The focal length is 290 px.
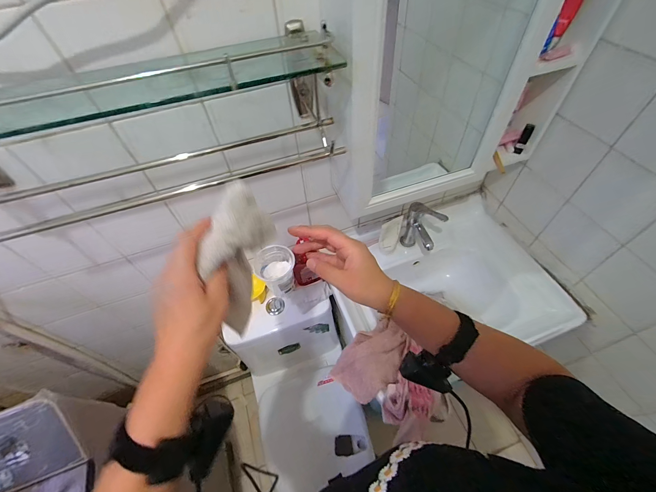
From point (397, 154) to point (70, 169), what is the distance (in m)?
1.39

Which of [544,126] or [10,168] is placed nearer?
[10,168]

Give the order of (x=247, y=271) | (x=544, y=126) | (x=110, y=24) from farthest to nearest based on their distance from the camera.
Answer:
(x=544, y=126) > (x=110, y=24) > (x=247, y=271)

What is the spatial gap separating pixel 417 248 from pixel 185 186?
72.4 cm

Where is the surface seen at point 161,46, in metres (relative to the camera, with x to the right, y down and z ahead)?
(-0.249, -0.299, 0.435)

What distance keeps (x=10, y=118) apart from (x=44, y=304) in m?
0.53

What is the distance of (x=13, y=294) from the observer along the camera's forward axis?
0.68 m

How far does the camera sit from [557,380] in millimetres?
337

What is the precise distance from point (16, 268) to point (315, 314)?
2.331ft

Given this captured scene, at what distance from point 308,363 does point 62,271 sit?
755 millimetres

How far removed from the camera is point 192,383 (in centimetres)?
27.7

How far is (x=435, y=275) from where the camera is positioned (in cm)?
102.1

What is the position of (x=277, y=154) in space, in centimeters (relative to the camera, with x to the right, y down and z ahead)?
(-11.0, -20.0, 63.6)

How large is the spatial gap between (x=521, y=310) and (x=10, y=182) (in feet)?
4.16

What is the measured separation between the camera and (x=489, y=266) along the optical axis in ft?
3.14

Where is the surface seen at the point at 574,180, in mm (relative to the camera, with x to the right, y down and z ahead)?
(626, -166, 735)

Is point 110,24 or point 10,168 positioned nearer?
point 110,24

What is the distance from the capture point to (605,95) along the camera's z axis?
0.68m

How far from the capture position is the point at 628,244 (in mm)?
636

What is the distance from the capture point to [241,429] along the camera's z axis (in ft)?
4.56

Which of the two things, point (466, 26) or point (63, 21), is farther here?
point (466, 26)

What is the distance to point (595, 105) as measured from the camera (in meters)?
0.72

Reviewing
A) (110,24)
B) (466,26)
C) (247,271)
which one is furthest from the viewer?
(466,26)
